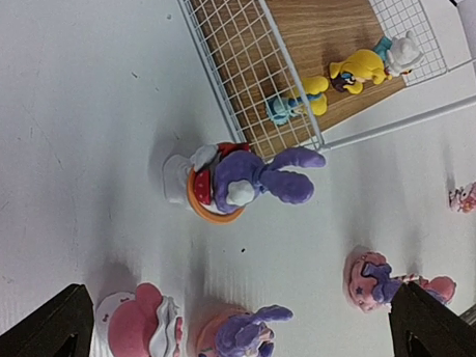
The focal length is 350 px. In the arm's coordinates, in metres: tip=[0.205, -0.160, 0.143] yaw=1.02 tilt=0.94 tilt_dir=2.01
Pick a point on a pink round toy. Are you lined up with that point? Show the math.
Pink round toy: pixel (141, 325)
Going straight down, the gripper lands at: (108, 263)
Offset right in the picture ~ 0.005 m
Offset up in the picture ~ -0.029 m
Picture right, in the arm's axes = (cos(yaw), sin(yaw)) = (cos(1.02), sin(1.02)) = (0.523, 0.852)
Picture up, in the arm's axes = (-sin(yaw), cos(yaw)) = (-0.852, 0.523)
Move = offset right * picture right + offset up * picture up = 0.005 * (0.523, 0.852) + (-0.029) * (-0.852, 0.523) = (0.027, -0.011) m
Target = tip + move = (0.205, -0.160) + (0.027, -0.011) = (0.232, -0.171) m
Length of the move = sqrt(0.027**2 + (-0.011)**2) = 0.029 m
Lined up (within 0.02 m)? 0.029 >= 0.02, so no
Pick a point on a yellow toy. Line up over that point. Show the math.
Yellow toy: pixel (348, 74)
Going straight down, the gripper lands at: (108, 263)
Offset right in the picture ~ 0.201 m
Offset up in the picture ~ 0.170 m
Picture right, in the arm's axes = (cos(yaw), sin(yaw)) = (cos(1.02), sin(1.02)) = (0.523, 0.852)
Picture up, in the arm's axes = (-sin(yaw), cos(yaw)) = (-0.852, 0.523)
Move = offset right * picture right + offset up * picture up = 0.201 * (0.523, 0.852) + 0.170 * (-0.852, 0.523) = (-0.040, 0.260) m
Target = tip + move = (0.205, -0.160) + (-0.040, 0.260) = (0.165, 0.100) m
Length of the move = sqrt((-0.040)**2 + 0.260**2) = 0.263 m
Lined up to begin with (within 0.02 m)? 0.263 >= 0.02, so no
